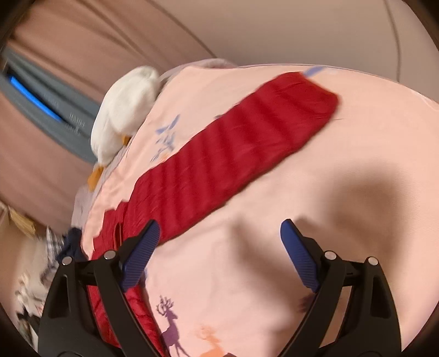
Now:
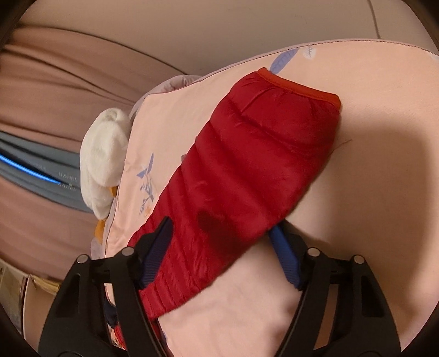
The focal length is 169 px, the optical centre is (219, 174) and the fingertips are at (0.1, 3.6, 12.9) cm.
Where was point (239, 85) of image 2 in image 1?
[283, 76]
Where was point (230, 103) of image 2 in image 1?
[273, 85]
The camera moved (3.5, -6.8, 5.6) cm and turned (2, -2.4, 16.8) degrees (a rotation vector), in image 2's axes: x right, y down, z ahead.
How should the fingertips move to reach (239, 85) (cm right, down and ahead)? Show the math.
In image 1: (283, 76)
Lens distortion: too large to triangulate
Depth by eye ≈ 13.7 cm
Right of the camera ≈ 1.8 cm
Down from the camera ≈ -8.0 cm
Offset = (right, down, depth) − fingertips = (1.8, -8.0, 13.7) − (0.1, 3.6, 12.9) = (1.7, -11.6, 0.8) cm
Is that point where the fingertips would close? no
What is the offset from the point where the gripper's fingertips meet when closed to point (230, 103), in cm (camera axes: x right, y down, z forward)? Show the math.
In image 1: (273, 85)
Lens distortion: too large to triangulate
Depth by eye ≈ 14.3 cm
Right of the camera ≈ 1.0 cm
Down from the camera ≈ -6.4 cm
Offset = (right, down, depth) − fingertips = (1.0, -6.4, 14.3) − (0.1, 3.6, 12.9) = (0.9, -10.0, 1.4) cm
Is that point where the fingertips would close? no
